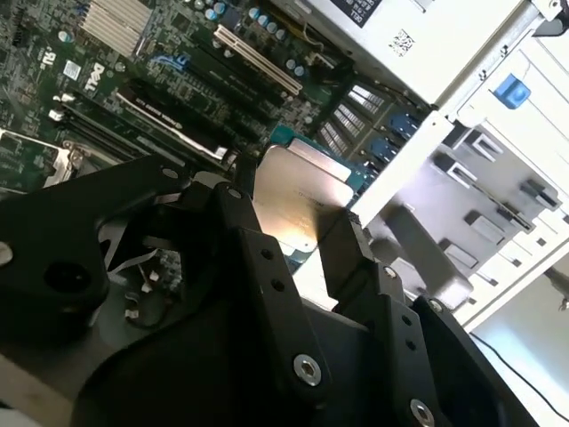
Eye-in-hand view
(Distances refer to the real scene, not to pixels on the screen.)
Q: distance between the point at (526, 299) and the point at (275, 75)? A rough figure will do.
Somewhere around 24 inches.
More than 10 inches between the camera and the point at (526, 299)?
Yep.
How far into the scene is the point at (517, 314), counting from the camera? A rough figure will do.
About 24 inches.
